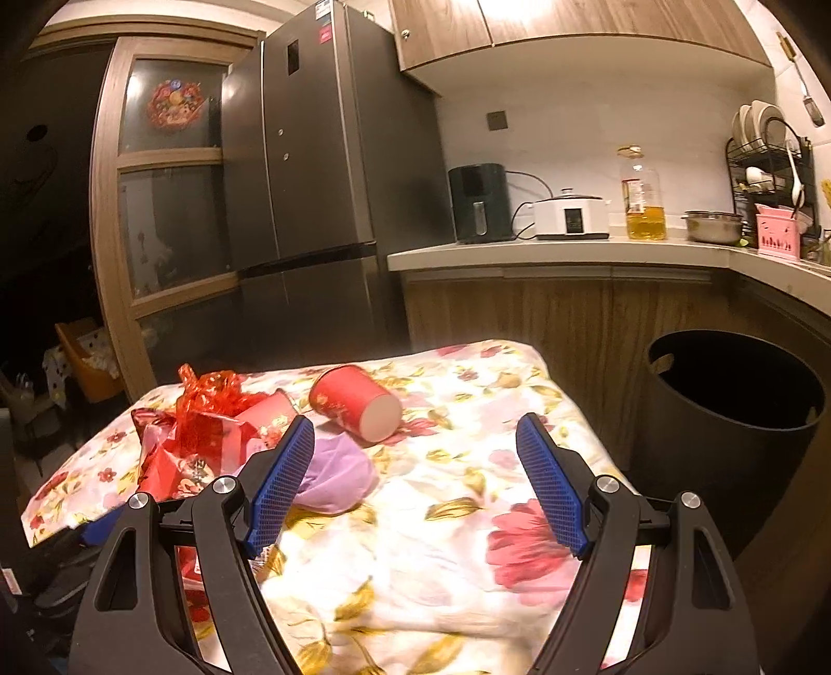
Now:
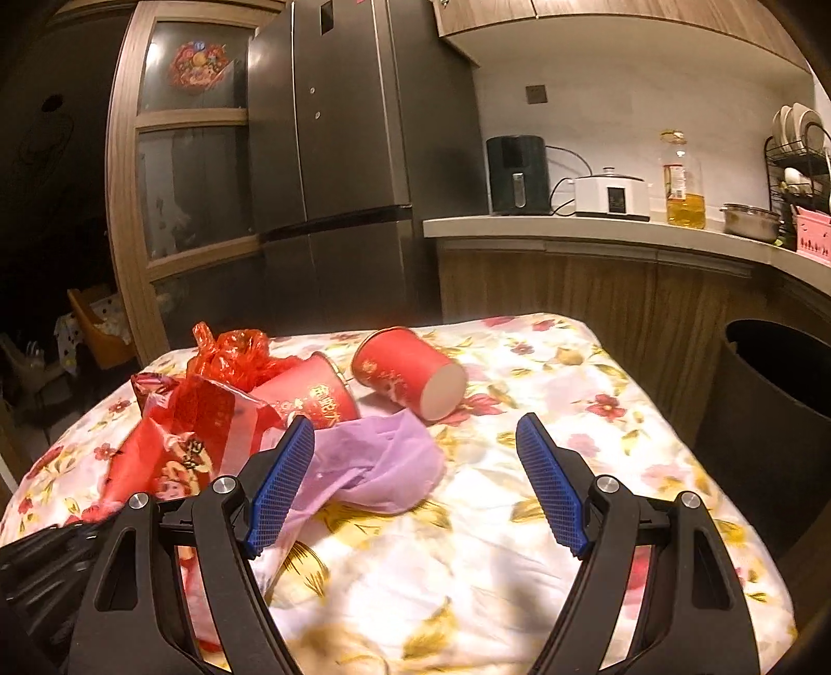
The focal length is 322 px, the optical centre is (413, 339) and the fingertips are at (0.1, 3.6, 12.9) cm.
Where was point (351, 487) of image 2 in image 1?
[301, 492]
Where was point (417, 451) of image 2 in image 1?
[351, 465]
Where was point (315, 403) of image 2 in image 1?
[276, 430]
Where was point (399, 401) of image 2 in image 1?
[345, 426]
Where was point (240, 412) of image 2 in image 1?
[228, 432]
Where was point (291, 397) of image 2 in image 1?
[260, 425]
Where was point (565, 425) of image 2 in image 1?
[492, 442]
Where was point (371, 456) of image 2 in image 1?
[316, 469]
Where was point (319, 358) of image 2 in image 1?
[281, 394]
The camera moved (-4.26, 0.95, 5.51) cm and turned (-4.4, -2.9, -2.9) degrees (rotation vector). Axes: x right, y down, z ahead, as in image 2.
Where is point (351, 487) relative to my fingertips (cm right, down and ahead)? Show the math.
In image 1: (301, 492)
Lens distortion: too large to triangulate
Depth ≈ 16.6 cm
Right of the camera ≈ -3.5 cm
Down from the camera ≈ 8.4 cm
From the fingertips = (right, down, depth) - fingertips = (-3.5, 8.4, 16.6) - (0.1, 3.6, 12.9) = (-3.6, 4.8, 3.7) cm
Between the fingers? no
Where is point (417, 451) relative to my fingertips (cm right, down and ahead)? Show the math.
In image 1: (351, 465)
Lens distortion: too large to triangulate
Depth ≈ 18.3 cm
Right of the camera ≈ 0.2 cm
Down from the camera ≈ 6.7 cm
From the fingertips = (right, down, depth) - fingertips = (0.2, 6.7, 18.3) - (0.1, 3.6, 12.9) = (0.1, 3.1, 5.4) cm
Between the fingers? no
